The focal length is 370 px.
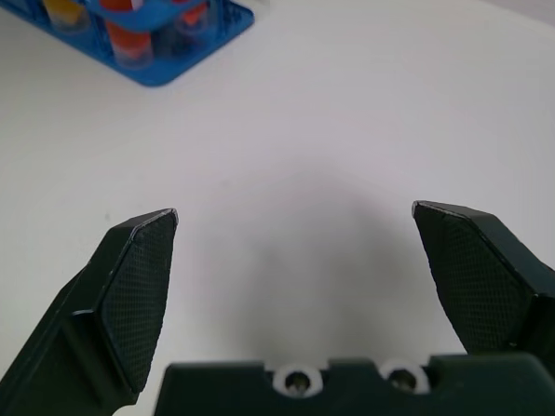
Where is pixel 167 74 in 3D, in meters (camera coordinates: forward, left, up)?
(0.260, 0.078, 0.095)

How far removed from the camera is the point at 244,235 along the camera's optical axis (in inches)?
7.13

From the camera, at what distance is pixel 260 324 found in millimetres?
155

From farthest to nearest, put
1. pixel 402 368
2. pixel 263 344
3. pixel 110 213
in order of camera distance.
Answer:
pixel 110 213 > pixel 263 344 > pixel 402 368

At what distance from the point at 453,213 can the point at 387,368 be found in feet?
0.146

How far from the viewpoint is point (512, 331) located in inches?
2.55

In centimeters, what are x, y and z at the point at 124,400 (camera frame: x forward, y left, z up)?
(6.9, 2.9, -3.7)

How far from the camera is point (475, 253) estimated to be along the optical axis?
0.245 ft

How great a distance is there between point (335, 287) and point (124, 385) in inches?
4.48

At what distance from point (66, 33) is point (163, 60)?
0.272 feet

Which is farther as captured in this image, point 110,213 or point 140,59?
point 140,59

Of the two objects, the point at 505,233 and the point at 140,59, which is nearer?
the point at 505,233

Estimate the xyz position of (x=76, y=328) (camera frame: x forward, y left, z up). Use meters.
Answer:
(0.058, 0.033, -0.020)

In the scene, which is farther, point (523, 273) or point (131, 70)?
point (131, 70)

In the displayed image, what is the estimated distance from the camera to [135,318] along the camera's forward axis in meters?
0.071

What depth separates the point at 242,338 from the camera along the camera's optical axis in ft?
0.494

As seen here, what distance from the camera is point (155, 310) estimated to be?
3.23 inches

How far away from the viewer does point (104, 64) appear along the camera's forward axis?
26.5 cm

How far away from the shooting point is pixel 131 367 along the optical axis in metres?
0.068

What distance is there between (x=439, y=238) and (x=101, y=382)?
79mm

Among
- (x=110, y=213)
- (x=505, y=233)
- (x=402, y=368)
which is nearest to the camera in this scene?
(x=402, y=368)

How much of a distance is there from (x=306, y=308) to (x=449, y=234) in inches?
3.52

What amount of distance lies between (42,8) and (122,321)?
31.1cm
